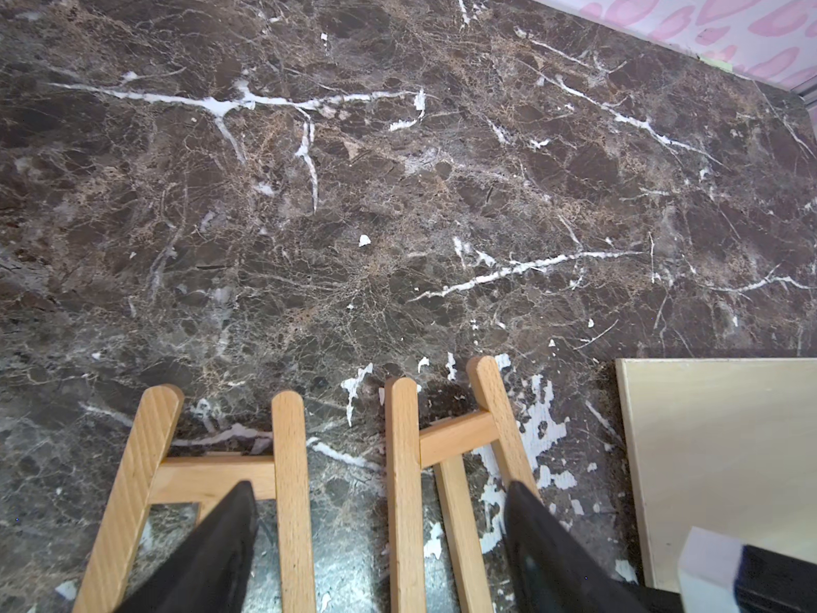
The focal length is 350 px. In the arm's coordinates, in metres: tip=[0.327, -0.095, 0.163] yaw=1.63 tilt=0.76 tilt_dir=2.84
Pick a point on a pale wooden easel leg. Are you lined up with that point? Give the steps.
Pale wooden easel leg: pixel (115, 549)
Spot straight below the gripper: (313, 439)
Error right in the image ~ -0.095 m
Error up in the image ~ -0.045 m
Image right, in the arm's axes = (cos(yaw), sin(yaw)) = (cos(1.63), sin(1.63)) = (-0.059, 0.998)
Image up, in the arm's axes = (-sin(yaw), cos(yaw)) = (-0.998, -0.059)
Move = error right * image right + error up * image up = -0.095 * (-0.059, 0.998) + (-0.045) * (-0.998, -0.059) = (0.051, -0.092) m
Target = tip + move = (0.327, -0.095) + (0.051, -0.092) = (0.378, -0.187) m
Distance to move = sqrt(0.051**2 + (-0.092)**2) = 0.105 m
Lined up (within 0.02 m)? 0.105 >= 0.02, so no
